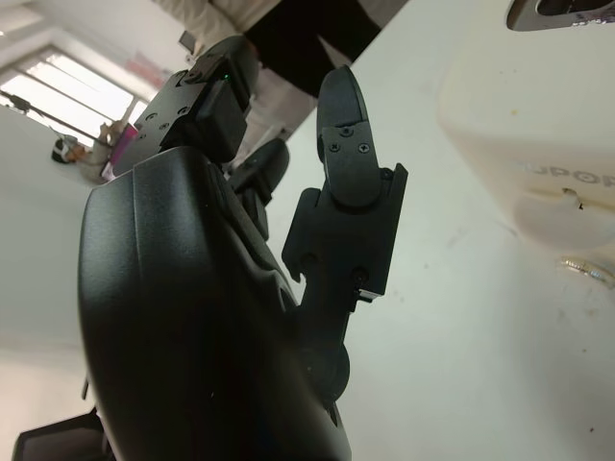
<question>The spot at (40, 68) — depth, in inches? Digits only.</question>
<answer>85.9</answer>
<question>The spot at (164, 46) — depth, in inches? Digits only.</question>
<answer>89.4</answer>
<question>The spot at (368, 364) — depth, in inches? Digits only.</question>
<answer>9.1</answer>
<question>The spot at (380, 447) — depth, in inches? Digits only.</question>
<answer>8.0</answer>
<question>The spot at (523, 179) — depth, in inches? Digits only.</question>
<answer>3.9</answer>
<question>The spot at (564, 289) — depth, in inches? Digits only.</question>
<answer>6.4</answer>
